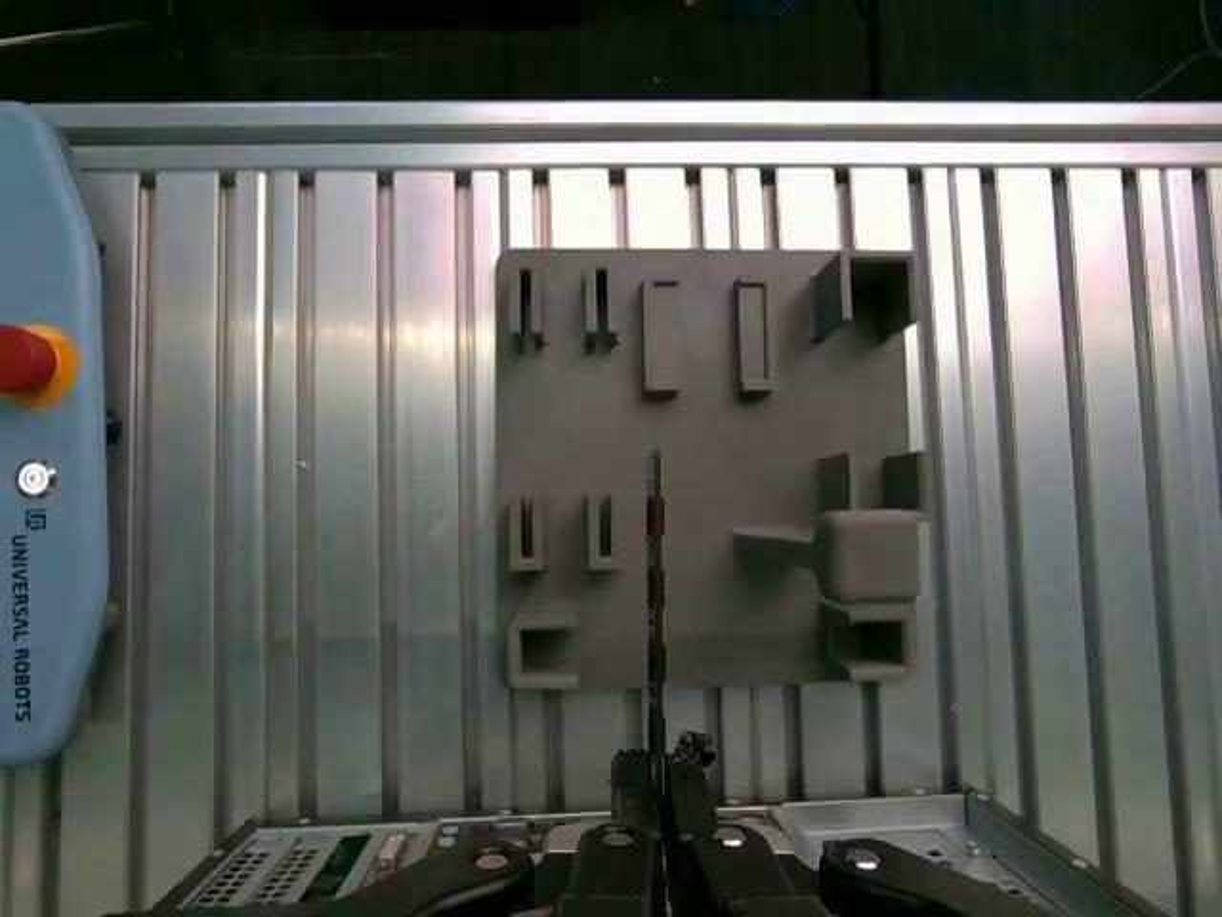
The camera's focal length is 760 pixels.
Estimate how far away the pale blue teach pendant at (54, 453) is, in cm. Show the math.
Real span ≈ 27.7 cm
Endpoints: (54, 130), (54, 753)
Span in pixels = 753 − 130 = 623 px
Distance = focal length × real span ÷ span in pixels = 760 × 27.7 ÷ 623 = 33.8 cm
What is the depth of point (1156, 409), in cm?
39.3
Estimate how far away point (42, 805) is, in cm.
35.3
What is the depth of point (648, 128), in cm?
39.4
